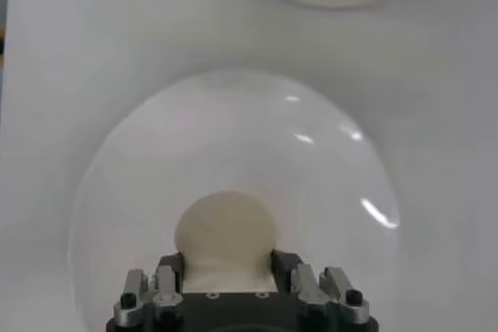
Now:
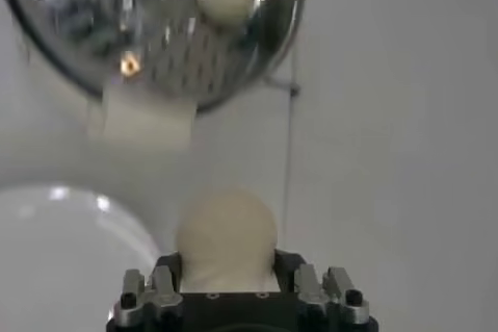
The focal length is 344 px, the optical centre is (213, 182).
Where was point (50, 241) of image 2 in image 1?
[245, 154]
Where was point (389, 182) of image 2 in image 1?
out of view
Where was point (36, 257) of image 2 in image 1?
[231, 174]
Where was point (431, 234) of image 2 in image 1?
out of view
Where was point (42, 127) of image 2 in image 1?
[223, 5]
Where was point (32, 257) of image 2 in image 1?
[226, 174]
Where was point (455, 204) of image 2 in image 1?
out of view
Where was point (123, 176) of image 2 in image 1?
[324, 69]
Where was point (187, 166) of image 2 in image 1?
[405, 54]
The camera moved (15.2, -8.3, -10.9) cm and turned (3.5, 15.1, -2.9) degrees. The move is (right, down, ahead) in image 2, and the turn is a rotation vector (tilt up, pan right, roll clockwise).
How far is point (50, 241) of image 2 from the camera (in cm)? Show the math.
Match in image 1: (245, 154)
Lens distortion: small
With the camera's turn undone = (245, 154) rotated by (-3.5, -15.1, 2.9) degrees = (155, 174)
Parallax in x = 155 - 50 = 105 px
Pixels from centre = 155 - 213 = -58 px
Depth = (focal length · move right - pixels from centre · move ahead) / parallax = (344 · 15.2 - (-58) · (-10.9)) / 105 = (5228.8 - 632.2) / 105 = 4596.6 / 105 = 43.8 cm
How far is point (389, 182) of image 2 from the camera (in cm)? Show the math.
Match in image 1: out of view, so can't triangulate
Depth by eye ≈ 72.4 cm
